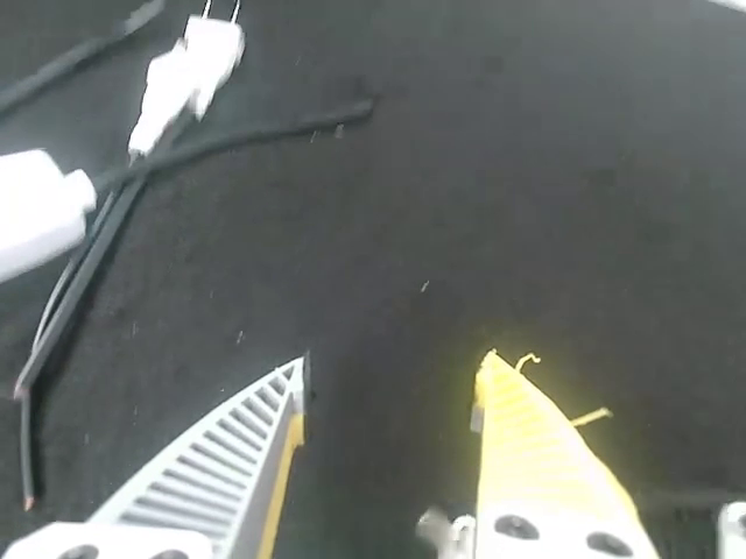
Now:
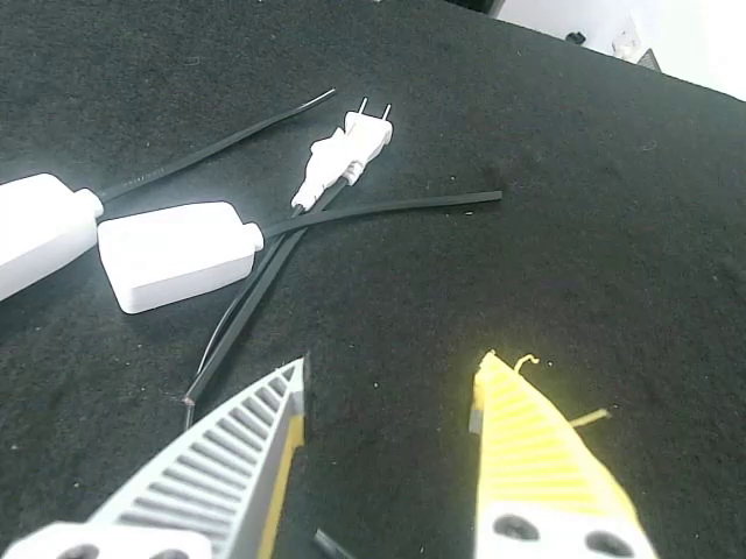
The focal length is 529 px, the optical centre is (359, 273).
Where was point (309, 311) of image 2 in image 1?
[161, 266]
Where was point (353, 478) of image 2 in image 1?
hidden
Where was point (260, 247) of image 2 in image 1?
[91, 206]
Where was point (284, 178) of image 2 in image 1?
[115, 114]
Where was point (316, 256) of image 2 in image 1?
[163, 202]
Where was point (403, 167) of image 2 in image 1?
[259, 83]
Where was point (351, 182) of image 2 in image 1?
[198, 114]
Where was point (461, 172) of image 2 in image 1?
[326, 83]
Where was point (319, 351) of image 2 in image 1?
[177, 308]
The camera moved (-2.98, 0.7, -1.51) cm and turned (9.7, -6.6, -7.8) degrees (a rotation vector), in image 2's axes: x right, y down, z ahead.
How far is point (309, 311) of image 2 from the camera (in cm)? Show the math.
Match in image 1: (161, 266)
Lens distortion: small
With the camera's turn undone = (161, 266) rotated by (-9.7, 6.6, 7.8) degrees = (223, 333)
Disparity in x = 223 − 309 = -86 px
Pixels from centre = 223 − 359 = -136 px
Depth = (focal length × move right − pixels from centre × move ahead) ÷ disparity = (529 × (-2.98) − (-136) × (-1.51)) ÷ (-86) = (-1576.42 − 205.36) ÷ (-86) = -1781.78 ÷ (-86) = 20.7 cm
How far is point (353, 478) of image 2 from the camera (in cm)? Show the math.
Match in image 1: hidden, so can't triangulate
Depth ≈ 17.9 cm
